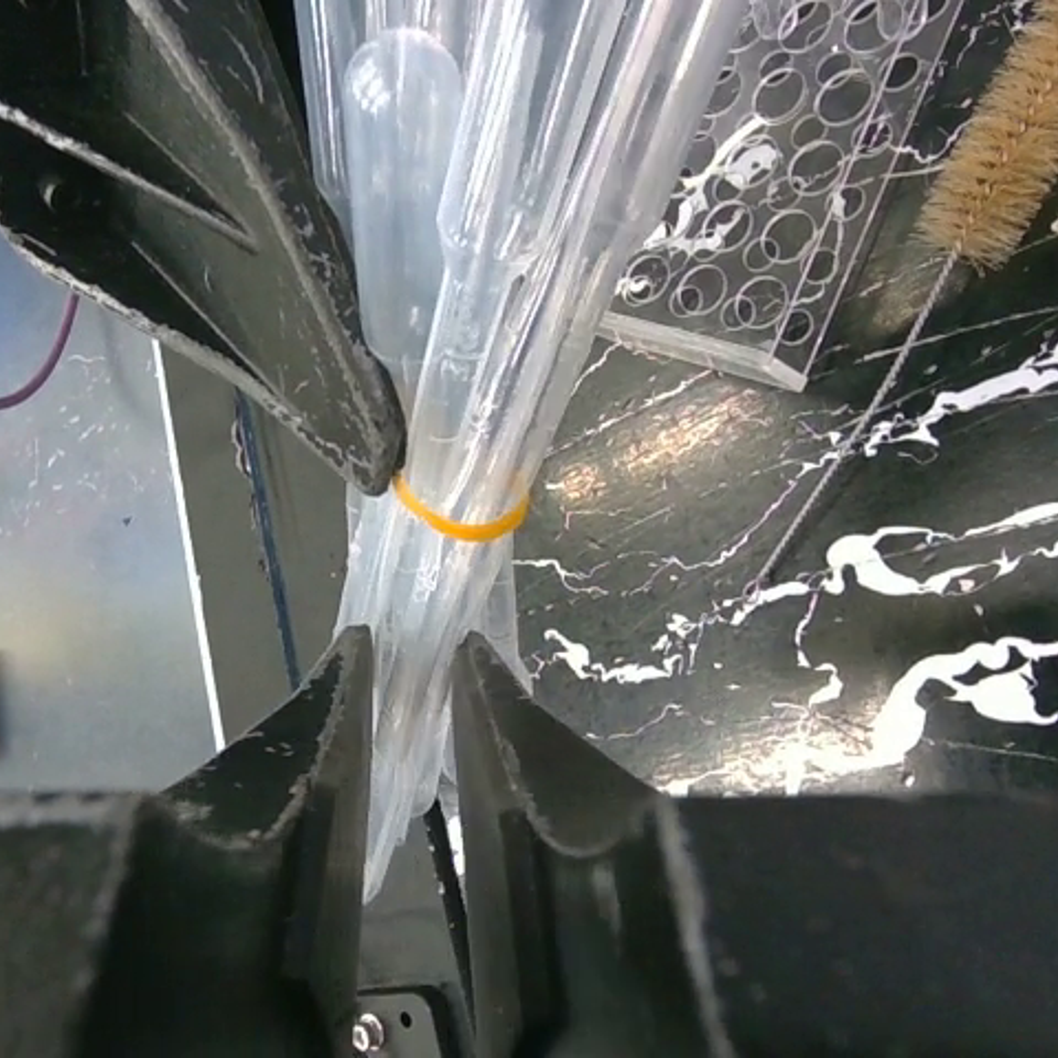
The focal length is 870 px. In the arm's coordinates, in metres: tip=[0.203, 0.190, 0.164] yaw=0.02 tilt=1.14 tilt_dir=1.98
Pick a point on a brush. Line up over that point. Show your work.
Brush: pixel (1048, 89)
Going straight down, the gripper lands at: (742, 649)
Gap right in the image ≈ 0.092 m
Gap up in the image ≈ 0.138 m
Image right, in the arm's axes = (cos(yaw), sin(yaw)) = (cos(0.02), sin(0.02)) = (1.000, 0.020)
Image up, in the arm's axes = (-sin(yaw), cos(yaw)) = (-0.020, 1.000)
Move = gap right · image right + gap up · image up = 0.092 · (1.000, 0.020) + 0.138 · (-0.020, 1.000) = (0.089, 0.140) m
Target = tip + move = (0.203, 0.190) + (0.089, 0.140) = (0.292, 0.330) m
Distance to move = √(0.089² + 0.140²) = 0.166 m
Lined up before the move (within 0.02 m)? 0.166 ≥ 0.02, so no
